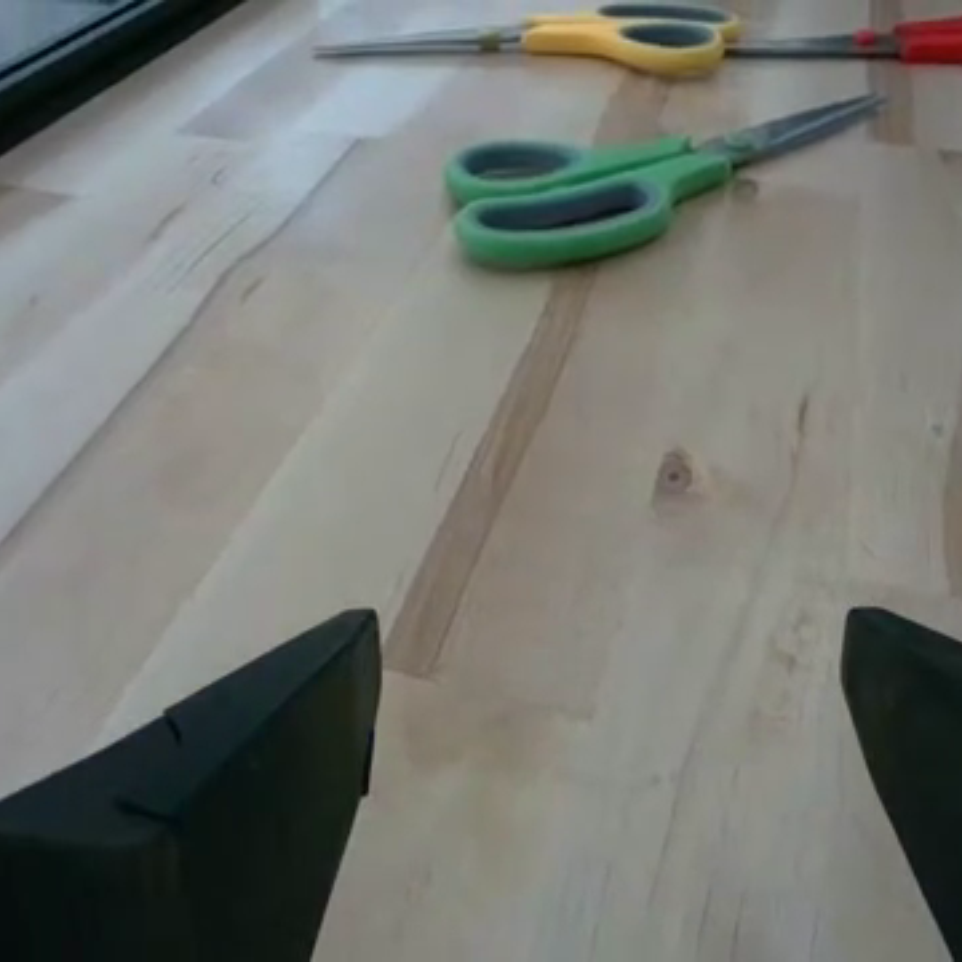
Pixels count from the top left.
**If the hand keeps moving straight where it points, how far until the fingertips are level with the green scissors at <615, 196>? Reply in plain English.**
The axial distance from the jaws to the green scissors at <615, 196> is 203 mm.

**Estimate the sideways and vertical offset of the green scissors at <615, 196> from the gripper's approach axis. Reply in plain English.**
The in-plane displacement from the gripper axis to the green scissors at <615, 196> amounts to 14 mm to the right and 49 mm up.

